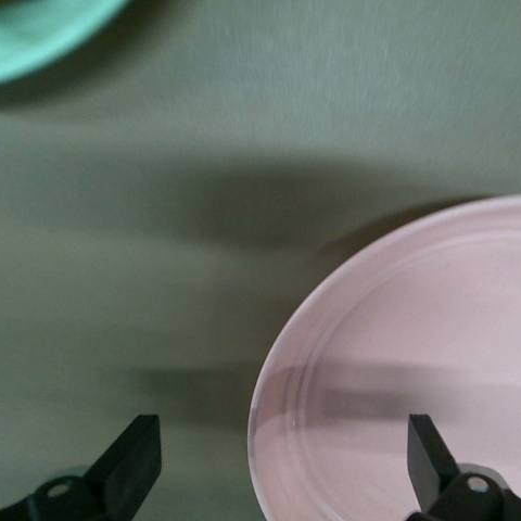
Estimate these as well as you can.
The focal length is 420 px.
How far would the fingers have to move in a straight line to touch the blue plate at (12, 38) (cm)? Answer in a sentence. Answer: The gap from the gripper tips to the blue plate at (12, 38) is around 15.9 cm.
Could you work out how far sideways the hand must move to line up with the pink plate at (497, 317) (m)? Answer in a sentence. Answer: For the fingers to line up with the pink plate at (497, 317), the hand should shift 0.086 m to the right.
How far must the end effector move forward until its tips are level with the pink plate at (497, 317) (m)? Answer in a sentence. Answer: Counting only the direction the gripper points, the pink plate at (497, 317) is ahead of the jaw tips by 0.010 m.
